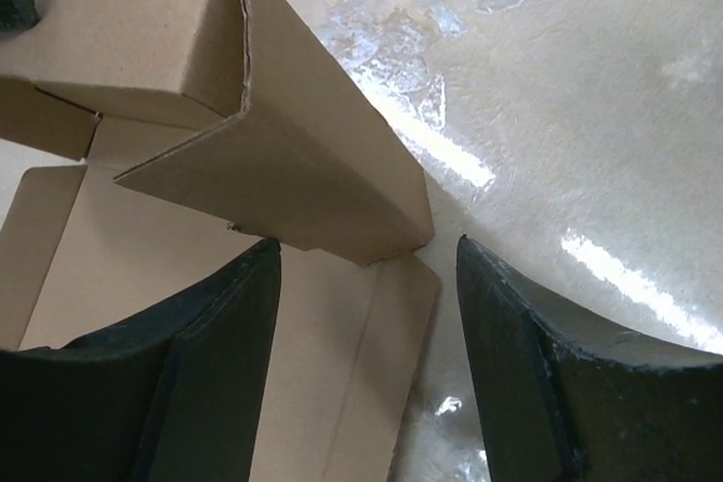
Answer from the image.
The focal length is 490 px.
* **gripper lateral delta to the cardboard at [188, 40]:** 3 cm to the left
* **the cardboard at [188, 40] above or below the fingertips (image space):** above
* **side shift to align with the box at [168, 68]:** 3 cm to the left
